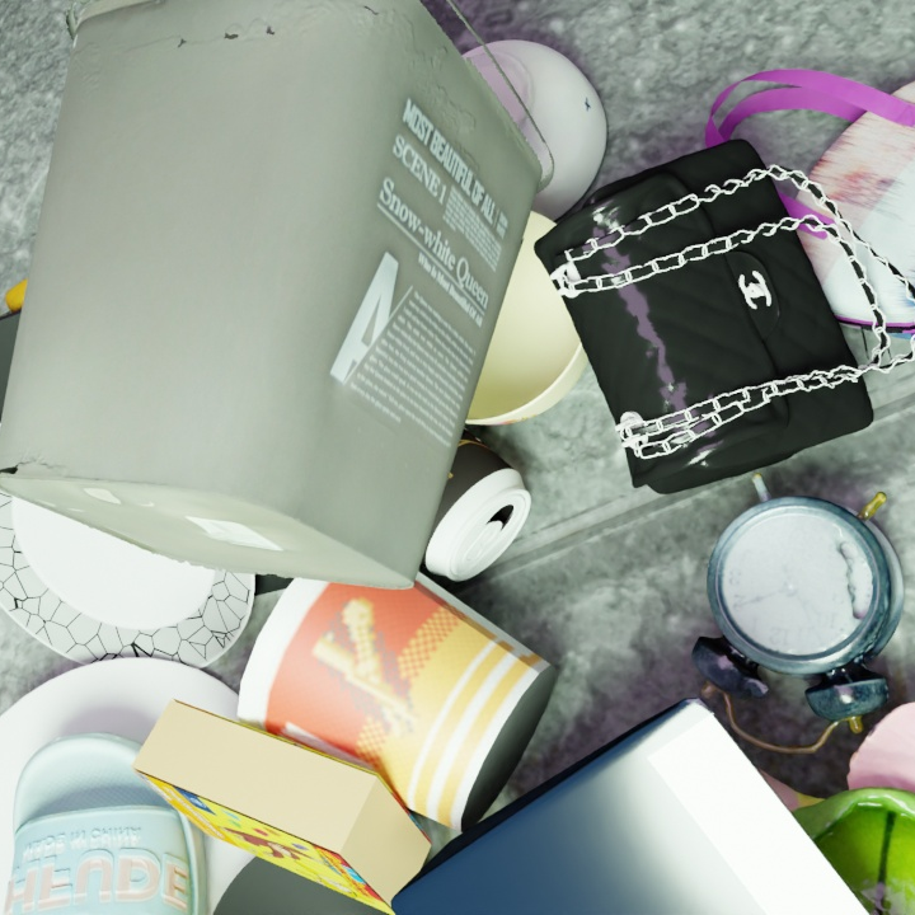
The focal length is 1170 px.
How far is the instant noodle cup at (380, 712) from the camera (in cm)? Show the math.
Endpoints: (269, 614), (524, 751)
True span ≈ 14.9 cm
Span in pixels = √((524 − 269)² + (751 − 614)²) = 289 px
Depth = focal length × true span / span in pixels = 1170 × 14.9 / 289 = 60.3 cm
